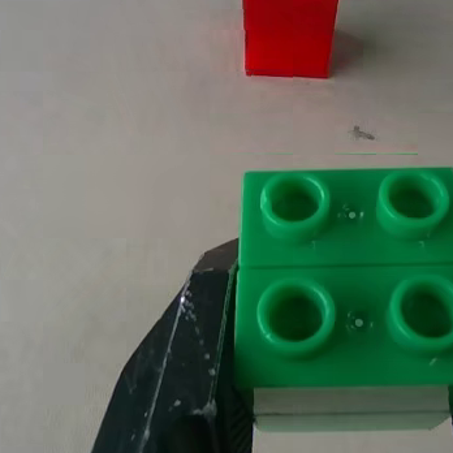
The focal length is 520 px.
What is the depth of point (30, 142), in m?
0.14
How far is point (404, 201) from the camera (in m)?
0.07
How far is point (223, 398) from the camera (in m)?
0.06
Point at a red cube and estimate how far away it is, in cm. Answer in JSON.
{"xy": [289, 0], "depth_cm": 14.5}
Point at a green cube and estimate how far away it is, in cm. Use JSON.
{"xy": [354, 297], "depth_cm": 6.2}
